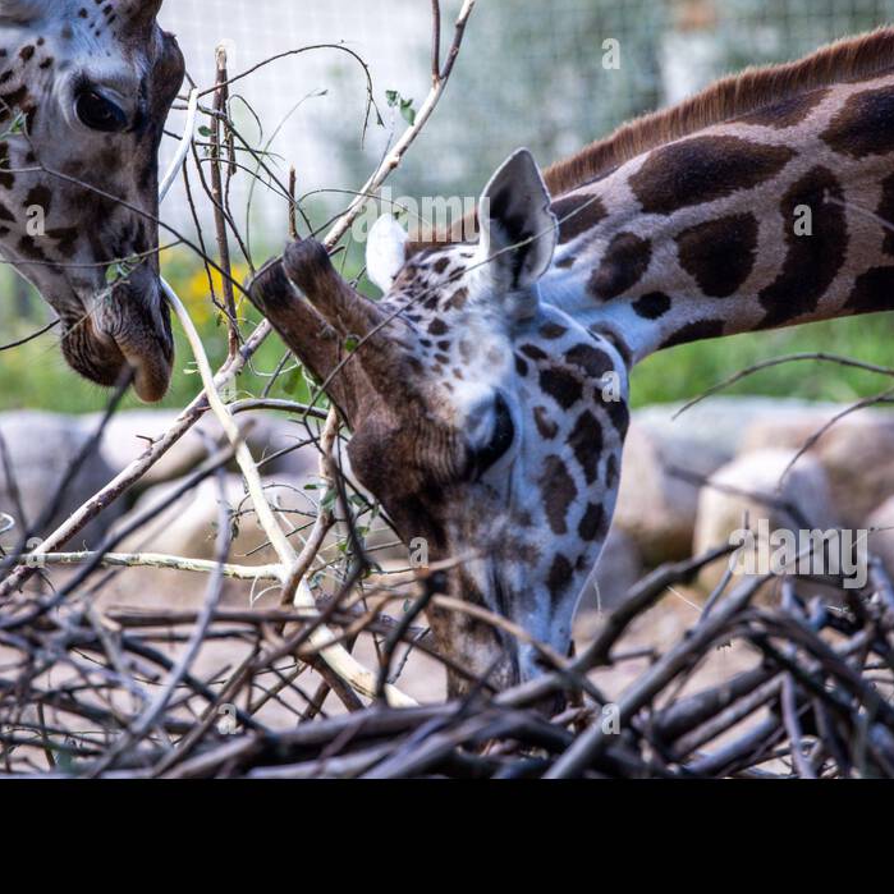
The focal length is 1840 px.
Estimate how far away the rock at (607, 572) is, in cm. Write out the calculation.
Edges: (618, 527), (580, 616)
Real size ≈ 30.4 cm
Size in the image = √((618 - 580)² + (616 - 527)²) = 97 px
Distance = focal length · real size / size in the image = 1840 · 30.4 / 97 = 576.7 cm
